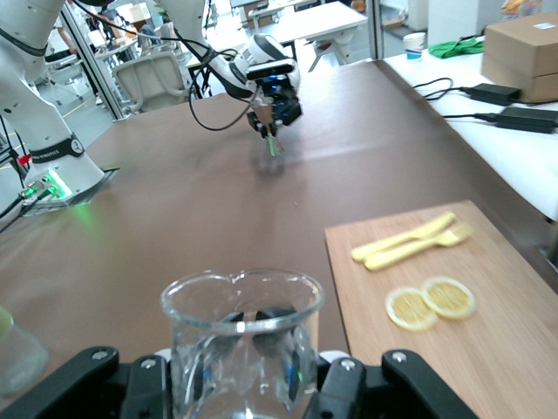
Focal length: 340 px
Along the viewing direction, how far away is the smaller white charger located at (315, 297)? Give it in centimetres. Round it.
I don't see a smaller white charger.
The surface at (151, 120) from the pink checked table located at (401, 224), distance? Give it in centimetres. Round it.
I can't spot any pink checked table.
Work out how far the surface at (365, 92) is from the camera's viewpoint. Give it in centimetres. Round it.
109 cm from the camera.
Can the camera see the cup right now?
yep
